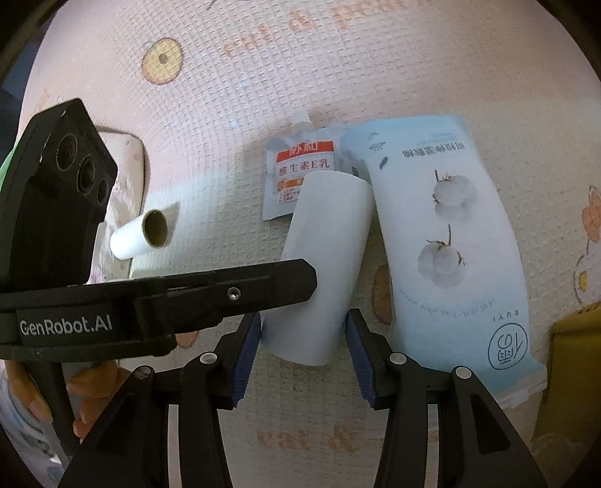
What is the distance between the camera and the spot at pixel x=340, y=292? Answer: The spot at pixel x=340, y=292 is at a depth of 10.6 cm.
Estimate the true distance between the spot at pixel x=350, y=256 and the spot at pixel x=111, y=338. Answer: The spot at pixel x=350, y=256 and the spot at pixel x=111, y=338 are 10.1 cm apart.
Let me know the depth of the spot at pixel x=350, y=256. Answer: Seen from the camera, the spot at pixel x=350, y=256 lies at a depth of 10.9 cm.
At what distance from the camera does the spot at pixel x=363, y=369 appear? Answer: In camera coordinates, the spot at pixel x=363, y=369 has a depth of 8.1 cm.
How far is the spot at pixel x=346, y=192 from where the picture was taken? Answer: The spot at pixel x=346, y=192 sits 10.7 cm from the camera.
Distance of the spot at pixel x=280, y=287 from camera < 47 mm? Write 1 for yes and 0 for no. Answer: 0
